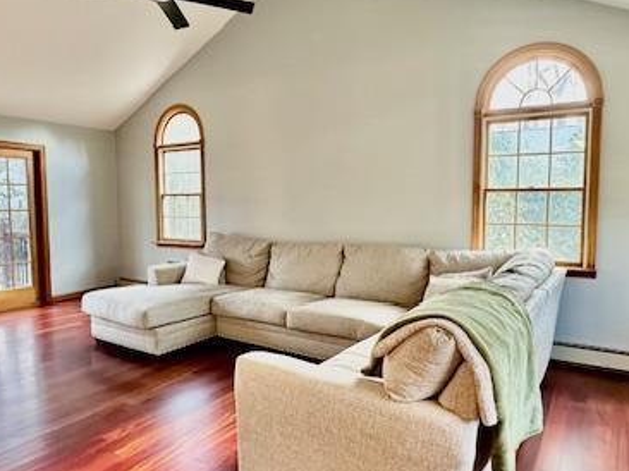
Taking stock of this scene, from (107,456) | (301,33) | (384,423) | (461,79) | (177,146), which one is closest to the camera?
(384,423)

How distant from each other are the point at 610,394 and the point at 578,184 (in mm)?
1526

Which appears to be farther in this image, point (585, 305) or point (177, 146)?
point (177, 146)

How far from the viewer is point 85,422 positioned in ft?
9.32

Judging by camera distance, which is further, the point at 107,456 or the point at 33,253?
the point at 33,253

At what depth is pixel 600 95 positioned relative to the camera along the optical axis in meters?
3.34

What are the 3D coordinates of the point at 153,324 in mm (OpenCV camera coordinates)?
(-1269, 708, 3818)

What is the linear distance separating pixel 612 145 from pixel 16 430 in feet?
14.1

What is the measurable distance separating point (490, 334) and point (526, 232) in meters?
2.46

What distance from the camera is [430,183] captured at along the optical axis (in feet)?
13.3

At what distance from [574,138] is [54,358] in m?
4.51

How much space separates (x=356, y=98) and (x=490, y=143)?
1321 mm

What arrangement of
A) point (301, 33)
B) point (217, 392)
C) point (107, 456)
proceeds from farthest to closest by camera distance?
point (301, 33), point (217, 392), point (107, 456)

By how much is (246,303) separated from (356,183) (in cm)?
152

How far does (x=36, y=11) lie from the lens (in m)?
4.15

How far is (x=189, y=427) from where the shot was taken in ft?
9.03

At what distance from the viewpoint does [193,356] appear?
13.0ft

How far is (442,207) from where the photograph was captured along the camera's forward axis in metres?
4.02

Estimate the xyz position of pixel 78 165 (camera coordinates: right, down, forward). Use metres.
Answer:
(-3.05, -0.91, 6.28)

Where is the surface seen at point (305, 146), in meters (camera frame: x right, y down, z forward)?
(-0.08, -0.90, 4.76)

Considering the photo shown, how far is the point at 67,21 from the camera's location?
172 inches

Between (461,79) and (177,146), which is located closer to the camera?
(461,79)

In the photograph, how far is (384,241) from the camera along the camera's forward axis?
14.3ft
